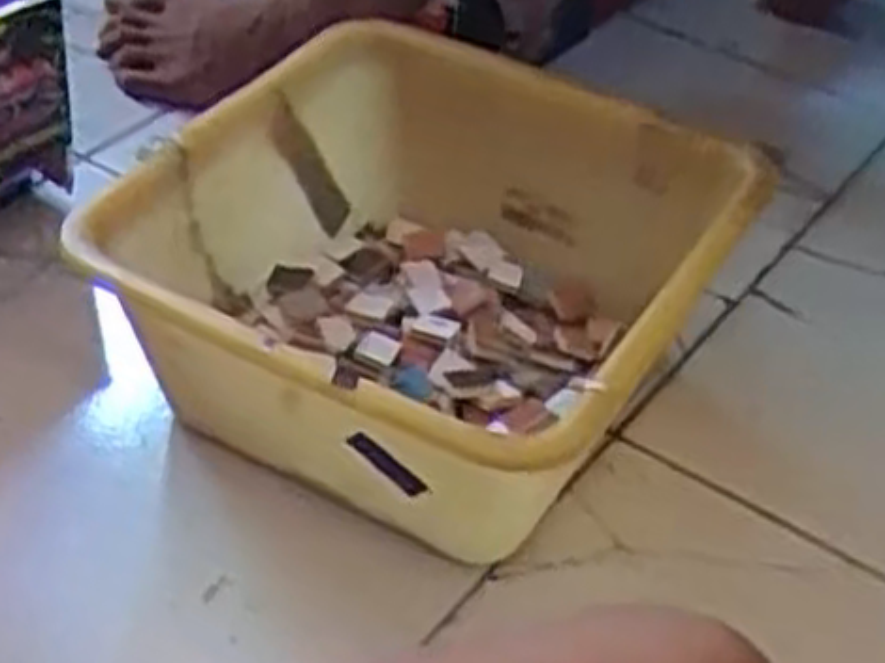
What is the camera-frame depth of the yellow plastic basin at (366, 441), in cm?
72.5
